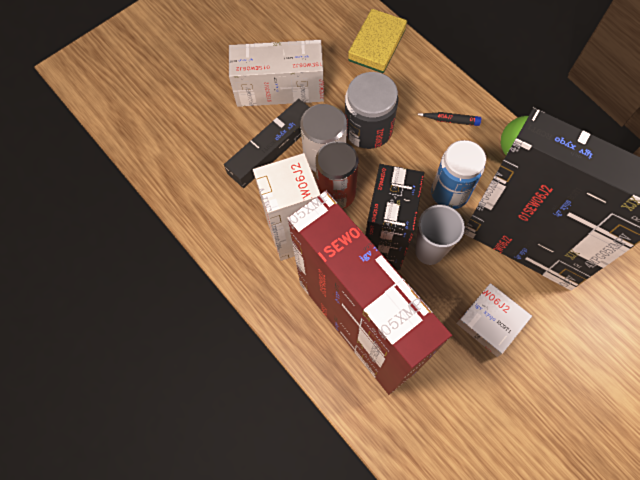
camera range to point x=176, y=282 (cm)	188.8
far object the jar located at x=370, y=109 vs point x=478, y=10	point x=478, y=10
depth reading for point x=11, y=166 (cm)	205.9
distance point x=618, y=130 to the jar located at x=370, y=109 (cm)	153.1
